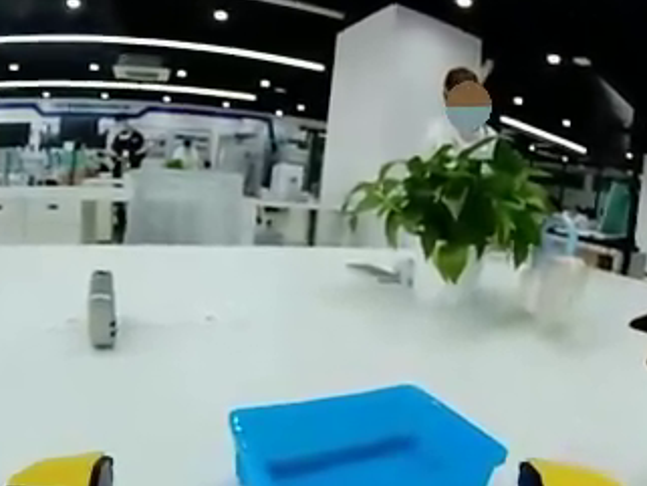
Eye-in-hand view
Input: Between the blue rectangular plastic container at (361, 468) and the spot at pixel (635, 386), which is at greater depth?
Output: spot at pixel (635, 386)
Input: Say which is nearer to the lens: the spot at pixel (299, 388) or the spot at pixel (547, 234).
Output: spot at pixel (299, 388)
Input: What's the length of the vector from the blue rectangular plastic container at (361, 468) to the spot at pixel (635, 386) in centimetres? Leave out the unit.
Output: 44.8
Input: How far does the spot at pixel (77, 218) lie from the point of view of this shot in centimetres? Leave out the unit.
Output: 217.1
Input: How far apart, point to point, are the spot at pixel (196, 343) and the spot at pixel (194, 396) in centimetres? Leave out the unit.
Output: 12.9
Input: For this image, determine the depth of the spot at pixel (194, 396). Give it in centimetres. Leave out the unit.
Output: 39.0
